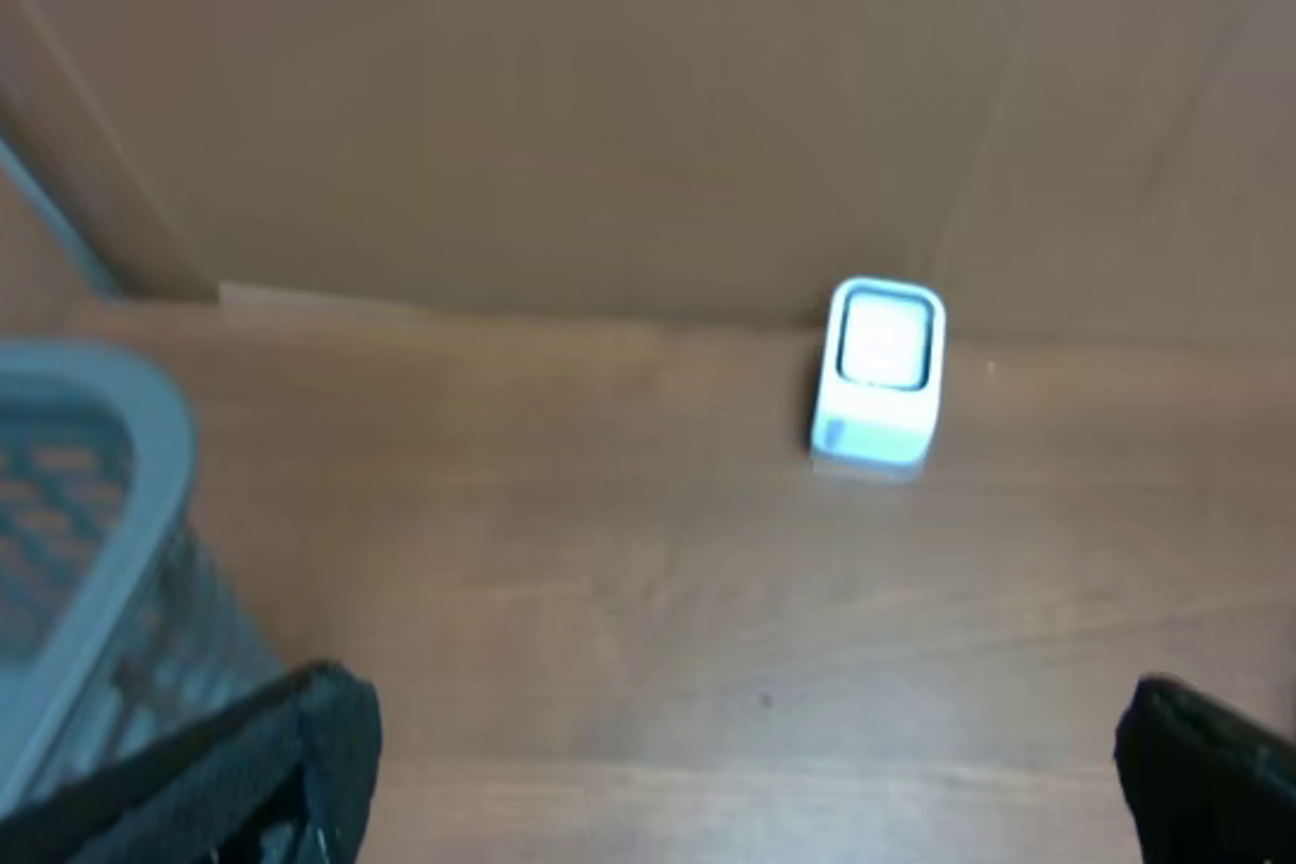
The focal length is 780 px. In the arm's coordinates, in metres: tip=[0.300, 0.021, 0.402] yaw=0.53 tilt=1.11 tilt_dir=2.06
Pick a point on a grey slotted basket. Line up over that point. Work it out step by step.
Grey slotted basket: at (116, 644)
Spot straight below the gripper: below the picture
Error right in the picture ~ -0.180 m
Error up in the picture ~ 0.061 m
Picture right, in the arm's axes = (cos(yaw), sin(yaw)) = (cos(0.53), sin(0.53)) = (0.863, 0.506)
Picture up, in the arm's axes = (-sin(yaw), cos(yaw)) = (-0.506, 0.863)
Move = error right * picture right + error up * picture up = -0.180 * (0.863, 0.506) + 0.061 * (-0.506, 0.863) = (-0.186, -0.038) m
Goal = tip + move = (0.300, 0.021) + (-0.186, -0.038) = (0.114, -0.017) m
Distance to move = sqrt((-0.186)**2 + (-0.038)**2) = 0.190 m
Lined up before the move (within 0.02 m)? 0.190 >= 0.02, so no
